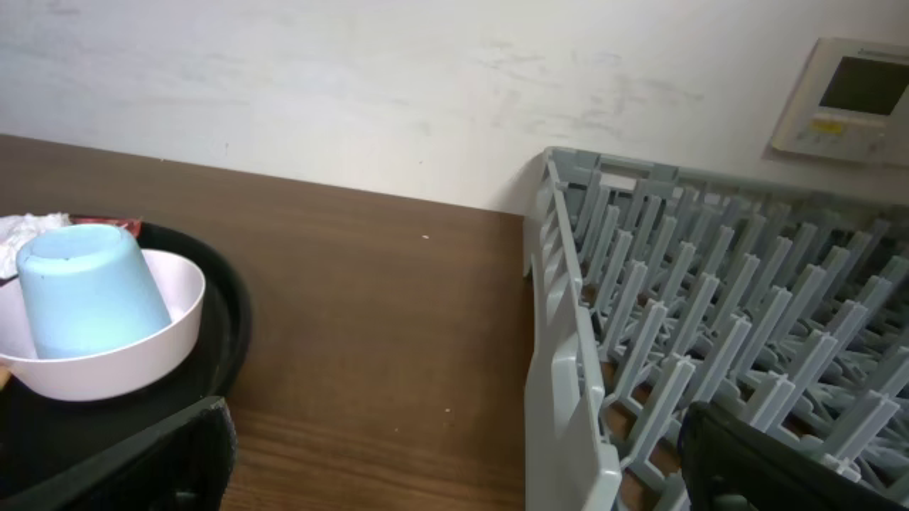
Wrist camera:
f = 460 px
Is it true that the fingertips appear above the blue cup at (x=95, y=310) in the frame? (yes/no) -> no
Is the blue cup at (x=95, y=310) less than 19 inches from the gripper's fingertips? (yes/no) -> yes
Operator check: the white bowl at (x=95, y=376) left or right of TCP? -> left
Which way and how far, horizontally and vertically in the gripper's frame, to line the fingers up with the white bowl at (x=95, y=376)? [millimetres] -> left 207 millimetres / down 104 millimetres
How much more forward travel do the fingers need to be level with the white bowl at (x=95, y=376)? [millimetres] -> 138 millimetres
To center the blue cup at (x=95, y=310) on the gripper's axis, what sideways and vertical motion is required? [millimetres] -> left 205 millimetres / down 67 millimetres
